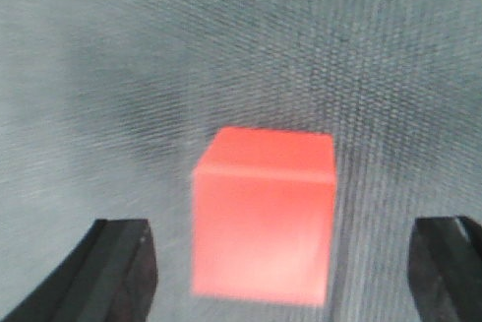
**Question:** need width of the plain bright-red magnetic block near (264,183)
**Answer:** approx. 0.033 m

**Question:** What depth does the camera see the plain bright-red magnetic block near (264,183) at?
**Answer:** approx. 0.113 m

